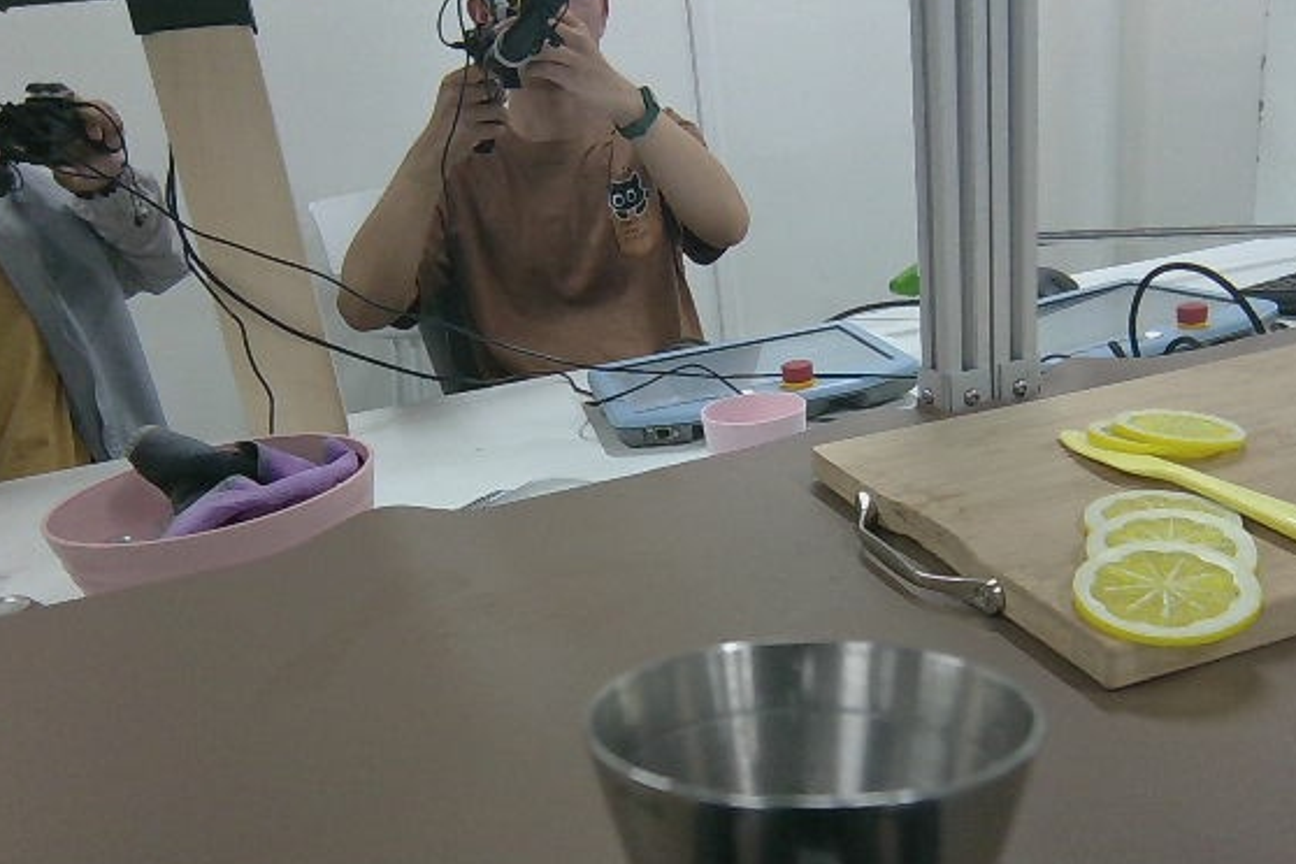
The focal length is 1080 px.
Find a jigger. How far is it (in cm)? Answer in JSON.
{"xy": [874, 742], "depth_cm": 21.6}
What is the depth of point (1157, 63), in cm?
238.3
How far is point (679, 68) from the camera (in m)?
2.386
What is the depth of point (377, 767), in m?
0.355
